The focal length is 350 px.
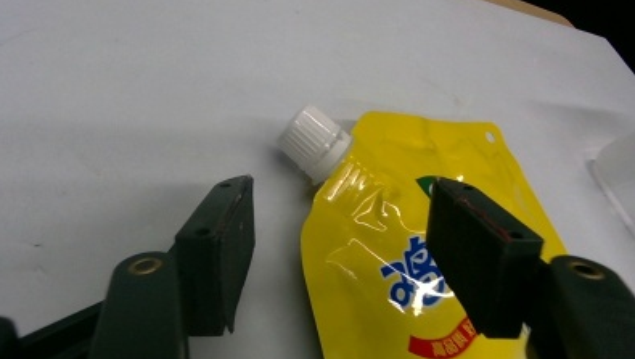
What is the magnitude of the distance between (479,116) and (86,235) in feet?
0.729

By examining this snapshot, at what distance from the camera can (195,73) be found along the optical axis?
13.8cm

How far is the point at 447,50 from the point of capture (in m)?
0.250

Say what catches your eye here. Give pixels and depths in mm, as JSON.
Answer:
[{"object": "white cap", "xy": [317, 139], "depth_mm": 121}]

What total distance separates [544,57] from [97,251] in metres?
0.398

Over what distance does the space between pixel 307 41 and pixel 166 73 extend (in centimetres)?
7.9

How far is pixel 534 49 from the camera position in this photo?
34.0 cm

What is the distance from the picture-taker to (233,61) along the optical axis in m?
0.150

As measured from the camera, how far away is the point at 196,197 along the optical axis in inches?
4.51

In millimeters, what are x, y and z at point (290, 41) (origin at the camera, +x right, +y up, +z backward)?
(-14, 69, -174)

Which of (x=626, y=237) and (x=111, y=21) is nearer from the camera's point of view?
(x=111, y=21)

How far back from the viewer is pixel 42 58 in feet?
0.366

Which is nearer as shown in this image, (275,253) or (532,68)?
(275,253)

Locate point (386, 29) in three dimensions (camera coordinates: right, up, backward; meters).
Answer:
(0.044, 0.095, -0.224)

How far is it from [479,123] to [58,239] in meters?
0.200

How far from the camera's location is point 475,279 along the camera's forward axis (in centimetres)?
7.7

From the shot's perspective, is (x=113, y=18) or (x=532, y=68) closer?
(x=113, y=18)

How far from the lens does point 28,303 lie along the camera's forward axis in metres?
0.082
